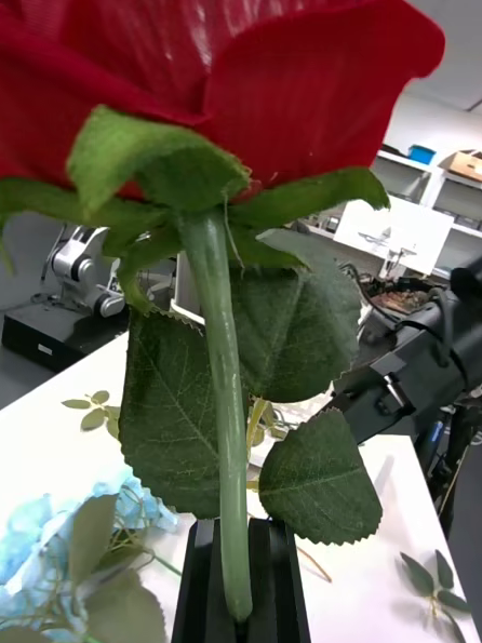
**Please report the distance between the lens and point [460, 85]. Report lengths in m.**
4.5

**Estimate the distance that separates point [479, 151] and point [469, 312]. Report lengths in m.**
5.7

**When you look at this photo, can you tell me which of the two, point [85, 303] or point [469, 312], is positioned farther away from the camera that took it?**
point [85, 303]

**What's the 3D distance point [406, 584] to point [460, 85]? Report lengths in m.**
5.3

**Identify whichever of point [423, 211] and point [406, 584] lies farther from the camera.**
point [423, 211]

